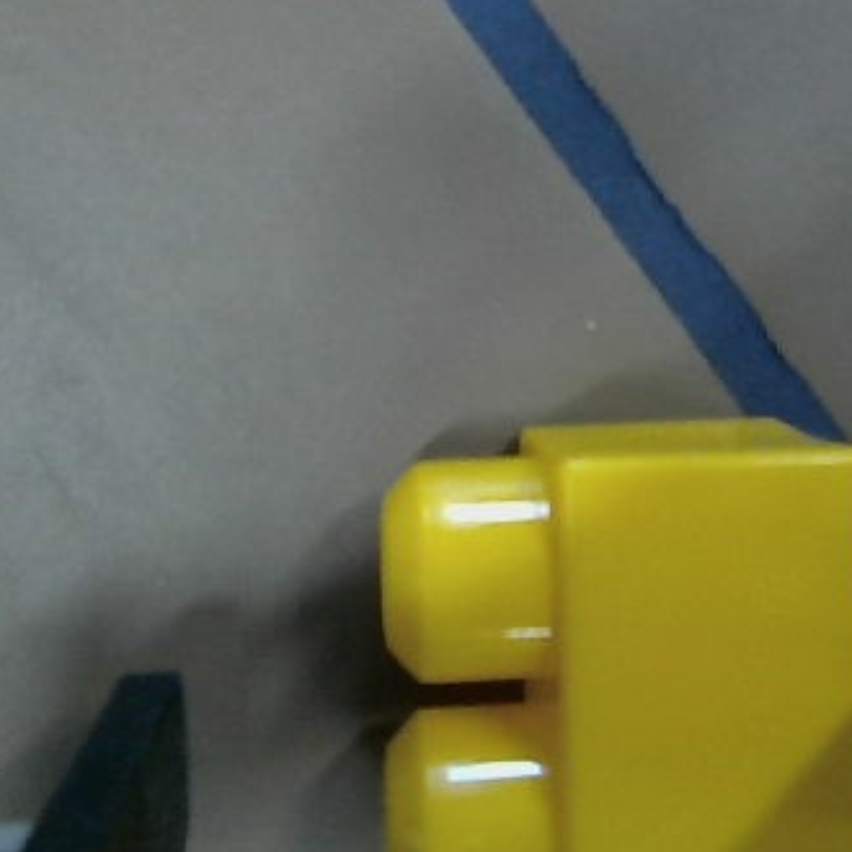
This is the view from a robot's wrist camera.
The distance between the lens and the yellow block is 0.14 metres.
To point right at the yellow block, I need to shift 0.01 metres right and 0.02 metres up.
